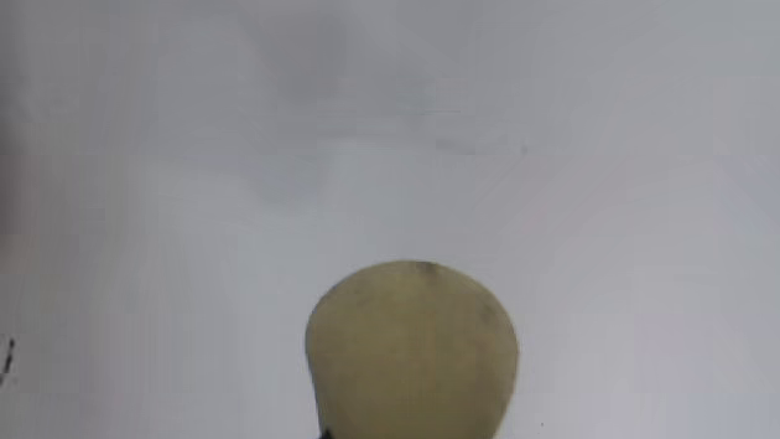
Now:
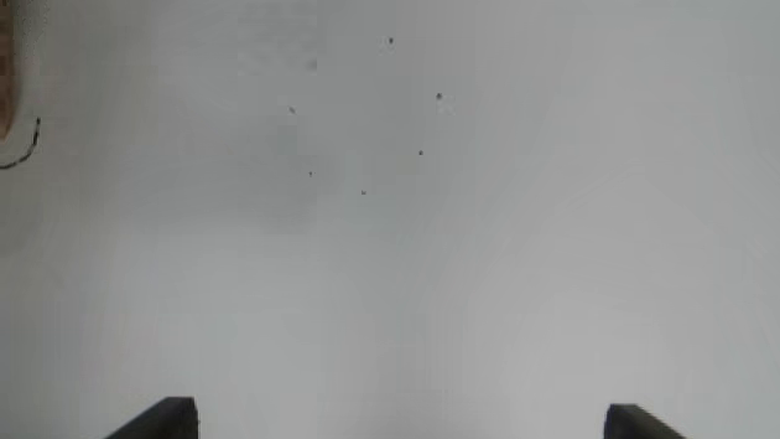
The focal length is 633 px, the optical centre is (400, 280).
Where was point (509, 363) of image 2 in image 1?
out of view
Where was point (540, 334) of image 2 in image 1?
out of view
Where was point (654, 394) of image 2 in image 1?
out of view
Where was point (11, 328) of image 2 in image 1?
out of view
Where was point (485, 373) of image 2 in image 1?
out of view
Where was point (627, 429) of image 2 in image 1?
on the gripper
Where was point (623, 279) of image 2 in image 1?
out of view
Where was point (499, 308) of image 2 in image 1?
out of view
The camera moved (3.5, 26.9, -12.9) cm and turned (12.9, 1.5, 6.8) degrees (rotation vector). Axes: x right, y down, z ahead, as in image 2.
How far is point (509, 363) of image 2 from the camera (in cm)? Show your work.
Match in image 1: out of view, so can't triangulate
Depth by eye ≈ 35.5 cm
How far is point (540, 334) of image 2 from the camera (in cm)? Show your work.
Match in image 1: out of view, so can't triangulate
Depth by eye ≈ 35.8 cm
